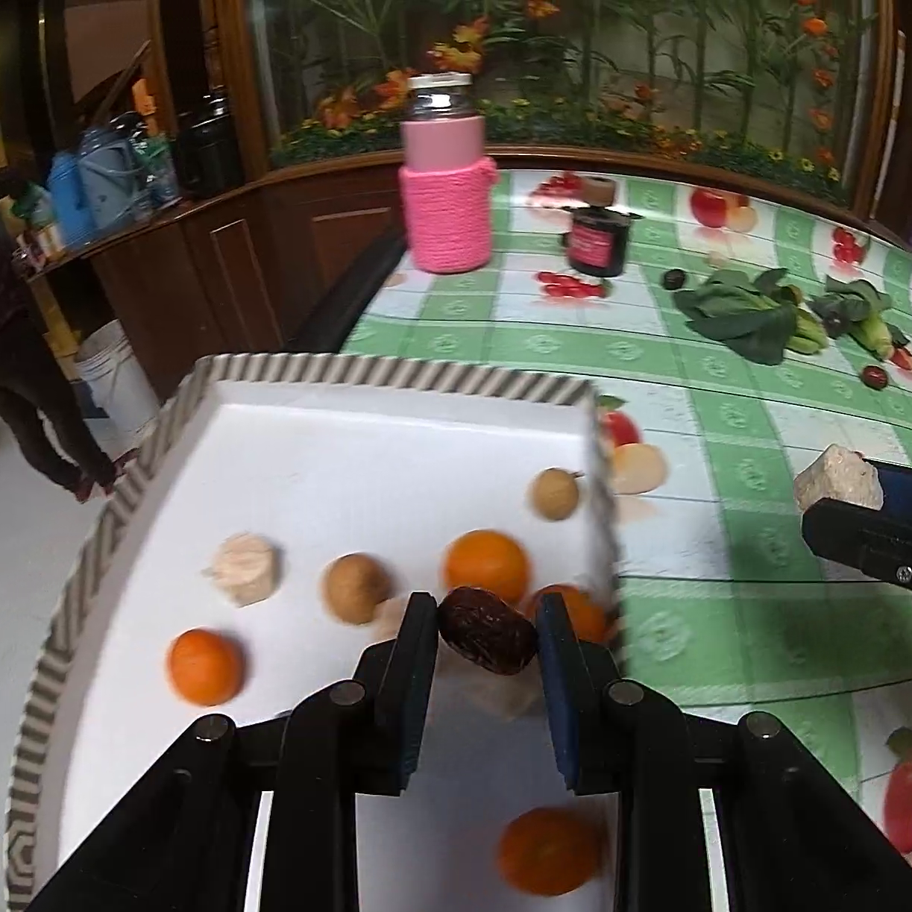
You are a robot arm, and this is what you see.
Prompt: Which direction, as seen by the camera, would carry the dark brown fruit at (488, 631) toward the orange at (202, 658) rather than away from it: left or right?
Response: left

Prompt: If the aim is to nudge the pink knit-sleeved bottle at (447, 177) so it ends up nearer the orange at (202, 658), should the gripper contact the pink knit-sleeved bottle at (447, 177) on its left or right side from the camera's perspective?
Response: right

